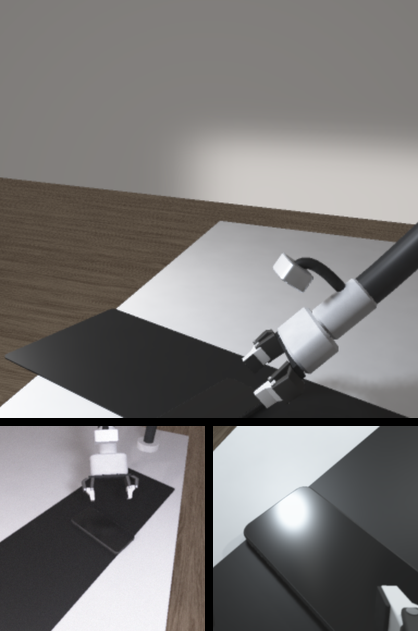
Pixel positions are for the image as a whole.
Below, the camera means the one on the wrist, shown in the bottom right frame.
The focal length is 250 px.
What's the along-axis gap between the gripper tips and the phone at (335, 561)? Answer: 0.066 m
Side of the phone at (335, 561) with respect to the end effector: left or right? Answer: Right
